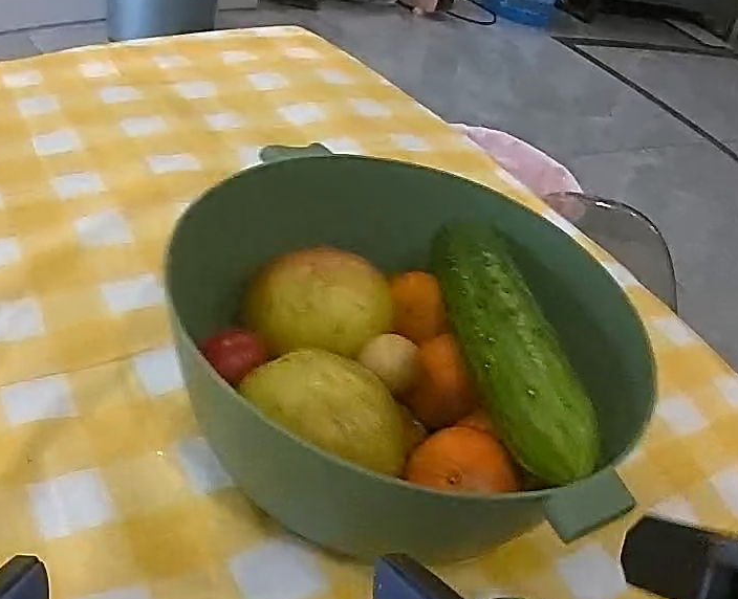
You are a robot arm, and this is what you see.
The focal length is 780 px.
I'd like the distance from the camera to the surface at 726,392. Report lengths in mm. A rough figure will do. 432
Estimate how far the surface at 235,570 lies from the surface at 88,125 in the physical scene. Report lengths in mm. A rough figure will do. 345
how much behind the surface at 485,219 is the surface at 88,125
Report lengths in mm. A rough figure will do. 125
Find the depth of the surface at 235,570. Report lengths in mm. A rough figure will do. 271
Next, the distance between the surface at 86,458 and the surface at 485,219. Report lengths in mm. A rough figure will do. 212
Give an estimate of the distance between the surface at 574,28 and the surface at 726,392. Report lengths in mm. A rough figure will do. 2370
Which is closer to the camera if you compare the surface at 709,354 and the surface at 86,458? surface at 86,458
